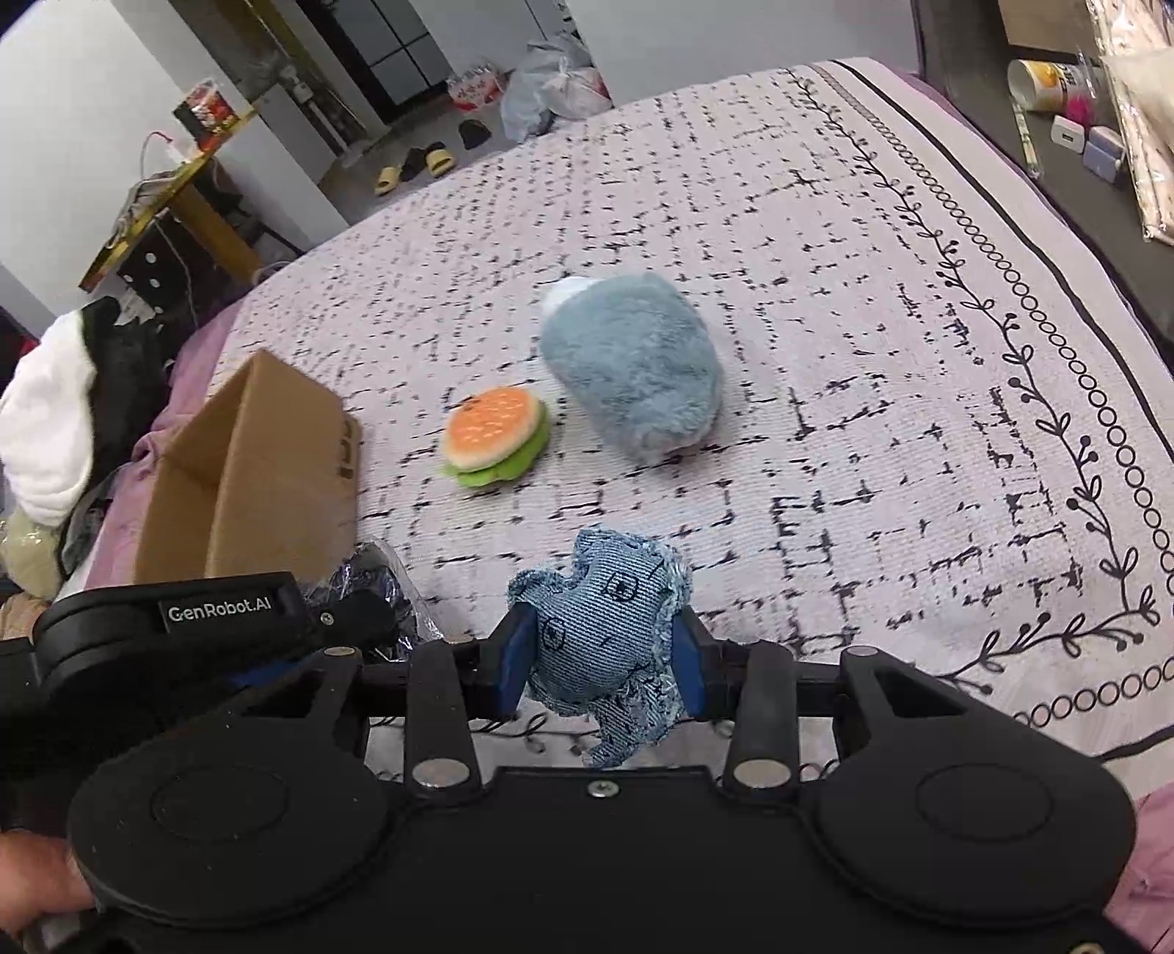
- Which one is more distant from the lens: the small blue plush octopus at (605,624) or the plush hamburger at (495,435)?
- The plush hamburger.
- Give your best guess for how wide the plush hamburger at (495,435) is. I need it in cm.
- 6.0 cm.
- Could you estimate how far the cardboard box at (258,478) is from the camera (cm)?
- 25.1 cm.
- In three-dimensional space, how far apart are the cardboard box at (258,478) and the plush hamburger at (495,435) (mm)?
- 133 mm.
